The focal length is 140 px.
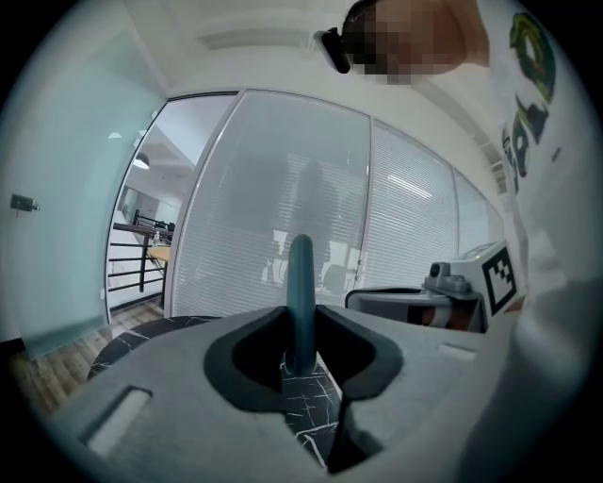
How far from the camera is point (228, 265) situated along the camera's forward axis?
75.5cm

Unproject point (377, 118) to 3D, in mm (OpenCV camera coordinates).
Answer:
(672, -1095, 955)

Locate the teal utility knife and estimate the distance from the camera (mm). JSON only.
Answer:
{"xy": [300, 282], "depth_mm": 115}

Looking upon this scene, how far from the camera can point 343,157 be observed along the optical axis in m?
0.892

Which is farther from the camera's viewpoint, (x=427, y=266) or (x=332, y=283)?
(x=427, y=266)

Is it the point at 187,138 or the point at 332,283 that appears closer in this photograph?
the point at 332,283

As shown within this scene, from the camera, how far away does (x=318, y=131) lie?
0.887 metres

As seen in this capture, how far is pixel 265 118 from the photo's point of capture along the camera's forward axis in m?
0.848

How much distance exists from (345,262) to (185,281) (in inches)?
39.08

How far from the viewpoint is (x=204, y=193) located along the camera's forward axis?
76.2 centimetres

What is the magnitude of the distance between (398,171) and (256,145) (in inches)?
42.59

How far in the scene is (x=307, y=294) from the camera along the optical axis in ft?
0.363

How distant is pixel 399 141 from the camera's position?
98.6 centimetres

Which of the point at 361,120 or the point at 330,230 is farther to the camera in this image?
the point at 361,120

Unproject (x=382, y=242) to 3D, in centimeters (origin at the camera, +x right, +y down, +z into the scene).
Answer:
(52.9, 1.9, 87.4)

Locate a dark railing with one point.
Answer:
[144, 256]

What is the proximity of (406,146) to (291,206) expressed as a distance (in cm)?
123.1

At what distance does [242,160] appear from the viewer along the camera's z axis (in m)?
0.806

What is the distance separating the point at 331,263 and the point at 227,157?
3.132 feet
